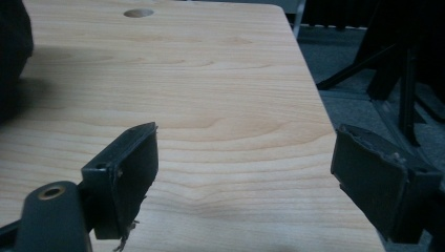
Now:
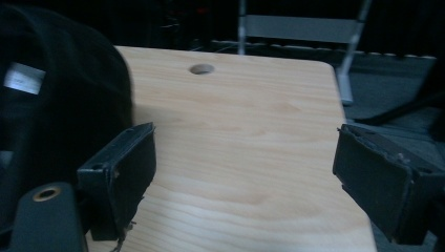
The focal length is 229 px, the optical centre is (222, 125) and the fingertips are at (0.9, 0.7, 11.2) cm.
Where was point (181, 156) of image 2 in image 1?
[111, 91]
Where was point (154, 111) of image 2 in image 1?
[77, 51]
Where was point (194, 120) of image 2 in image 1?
[129, 56]
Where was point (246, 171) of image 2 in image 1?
[193, 98]
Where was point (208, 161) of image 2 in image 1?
[146, 92]
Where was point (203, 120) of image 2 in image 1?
[139, 56]
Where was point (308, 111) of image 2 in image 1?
[261, 43]
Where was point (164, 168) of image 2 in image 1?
[89, 104]
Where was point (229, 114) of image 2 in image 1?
[171, 50]
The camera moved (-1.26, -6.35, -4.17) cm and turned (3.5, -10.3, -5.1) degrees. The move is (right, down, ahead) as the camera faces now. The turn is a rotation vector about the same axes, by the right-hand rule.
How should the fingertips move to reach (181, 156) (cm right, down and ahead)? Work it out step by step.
In image 1: (111, 91)
Lens distortion: small
With the camera's turn undone = (111, 91) rotated by (-3.5, 10.3, 5.1) degrees = (161, 100)
Disparity in y = 100 - 156 = -56 px
Pixels from centre = 100 - 125 = -25 px
Depth = (focal length · move down - pixels from centre · move ahead) / disparity = (229 · (-6.35) - (-25) · (-4.17)) / (-56) = (-1454.15 - 104.25) / (-56) = -1558.4 / (-56) = 27.8 cm
Right of the camera = (x - centre x) · depth / focal length = (181 - 222) · 27.8 / 229 = -5.0 cm
Down from the camera = (y - centre y) · depth / focal length = (156 - 125) · 27.8 / 229 = 3.8 cm
Offset = (right, down, depth) - fingertips = (-5.0, 3.8, 27.8) - (0.9, 0.7, 11.2) = (-5.9, 3.1, 16.6) cm
Would the fingertips close on that exact spot? no
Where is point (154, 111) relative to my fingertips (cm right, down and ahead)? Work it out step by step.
In image 1: (77, 51)
Lens distortion: small
With the camera's turn undone = (77, 51) rotated by (-3.5, 10.3, 5.1) degrees = (137, 62)
Disparity in y = 62 - 111 = -49 px
Pixels from centre = 62 - 125 = -63 px
Depth = (focal length · move down - pixels from centre · move ahead) / disparity = (229 · (-6.35) - (-63) · (-4.17)) / (-49) = (-1454.15 - 262.71) / (-49) = -1716.86 / (-49) = 35.0 cm
Right of the camera = (x - centre x) · depth / focal length = (154 - 222) · 35.0 / 229 = -10.4 cm
Down from the camera = (y - centre y) · depth / focal length = (111 - 125) · 35.0 / 229 = -2.1 cm
Offset = (right, down, depth) - fingertips = (-10.4, -2.1, 35.0) - (0.9, 0.7, 11.2) = (-11.3, -2.8, 23.8) cm
Would the fingertips close on that exact spot? no
